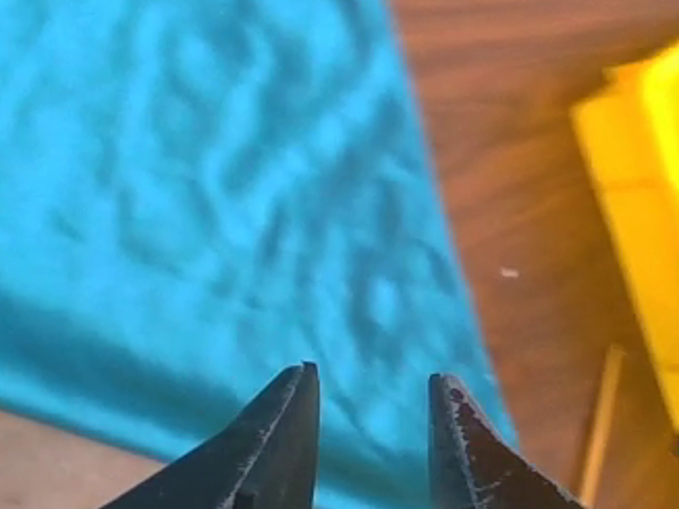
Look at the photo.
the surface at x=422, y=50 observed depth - 15.7 in
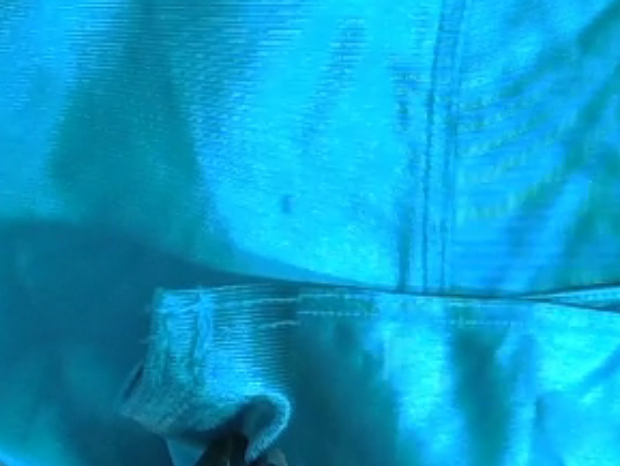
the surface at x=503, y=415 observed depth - 9.1 in
